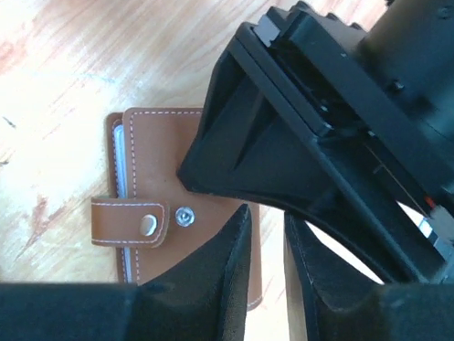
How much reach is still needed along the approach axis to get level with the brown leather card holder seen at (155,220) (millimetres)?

14 mm

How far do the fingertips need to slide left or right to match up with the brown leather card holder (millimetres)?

51 mm to the left

